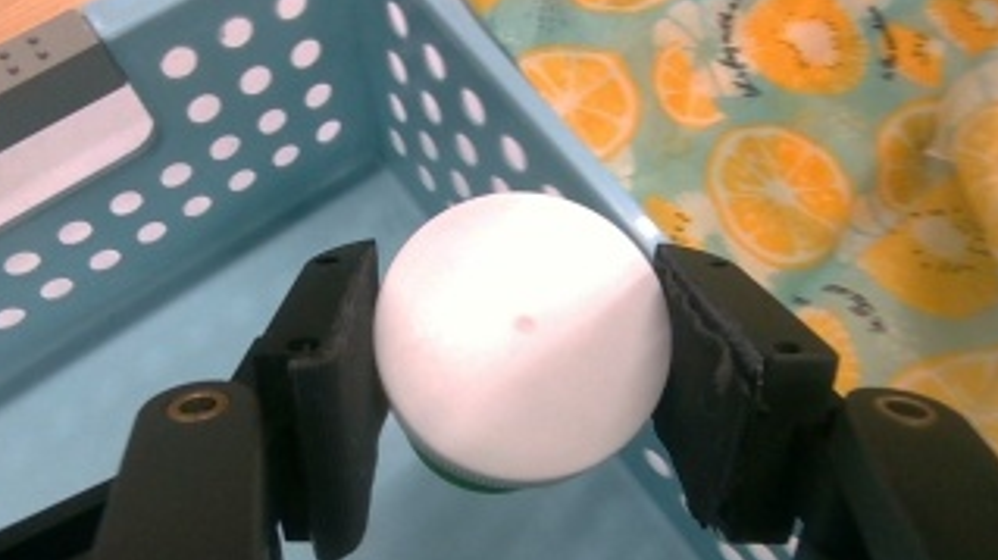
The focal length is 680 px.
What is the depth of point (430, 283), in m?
0.091
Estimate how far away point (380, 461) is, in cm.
19.5
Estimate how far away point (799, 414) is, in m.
0.078
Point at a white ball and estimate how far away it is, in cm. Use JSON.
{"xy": [520, 333], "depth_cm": 8.6}
